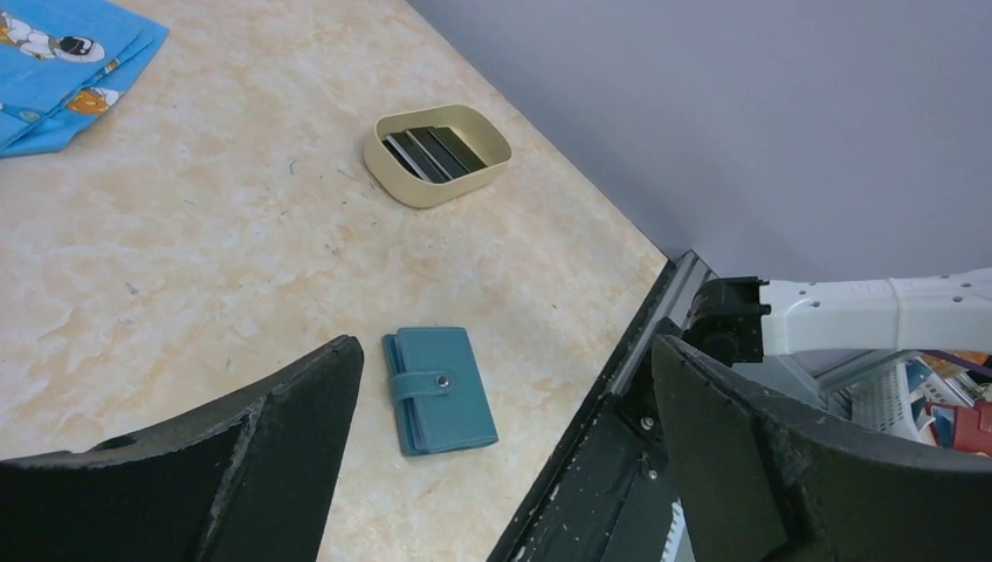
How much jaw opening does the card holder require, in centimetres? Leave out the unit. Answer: 7.8
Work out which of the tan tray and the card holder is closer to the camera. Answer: card holder
